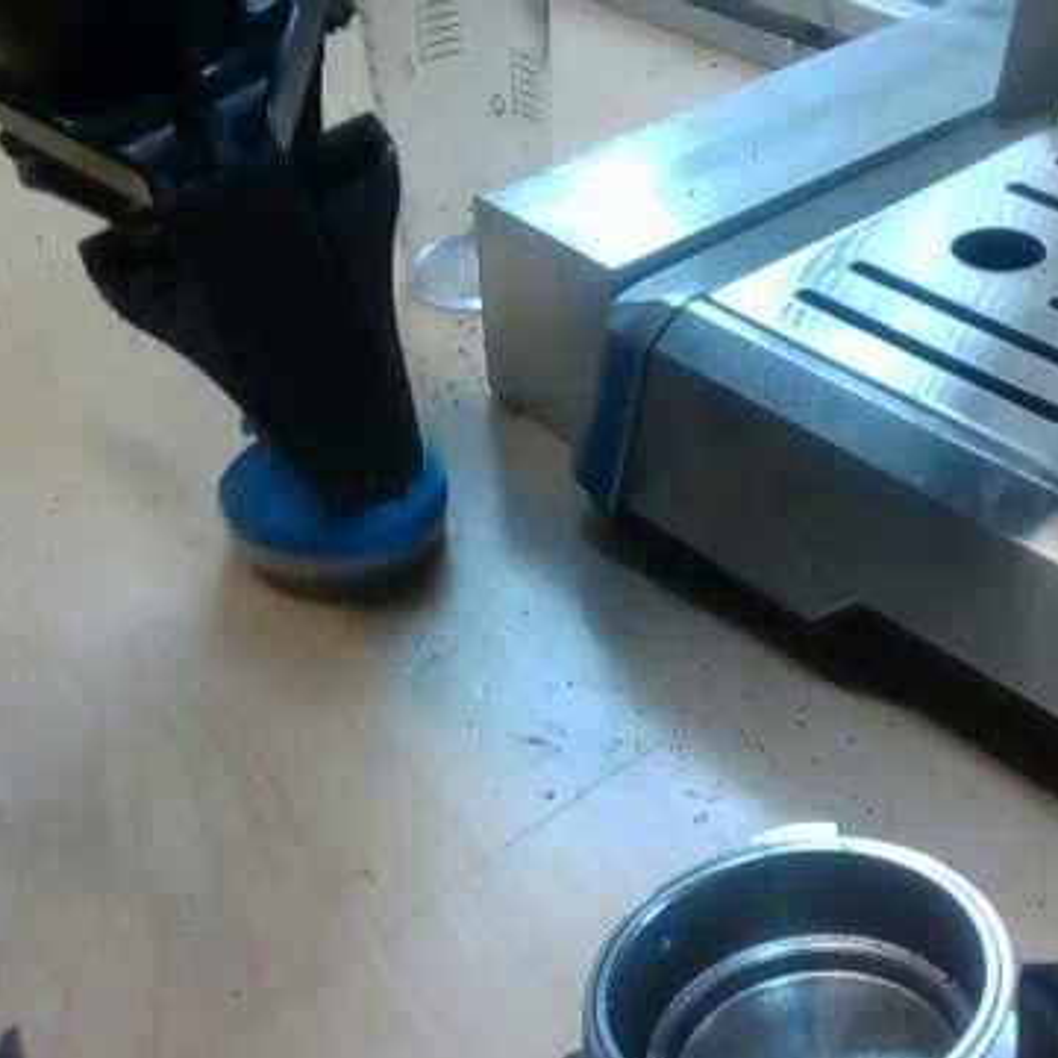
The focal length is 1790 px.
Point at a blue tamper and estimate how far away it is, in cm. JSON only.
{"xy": [336, 527], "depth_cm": 37.4}
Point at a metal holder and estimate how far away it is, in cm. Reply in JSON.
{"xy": [800, 1035], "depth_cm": 27.2}
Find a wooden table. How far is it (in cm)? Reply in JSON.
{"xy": [104, 883], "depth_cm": 33.2}
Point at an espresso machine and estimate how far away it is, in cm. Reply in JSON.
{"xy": [1047, 386], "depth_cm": 32.8}
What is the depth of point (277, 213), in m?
0.294
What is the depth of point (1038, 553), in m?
0.300
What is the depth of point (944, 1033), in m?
0.269
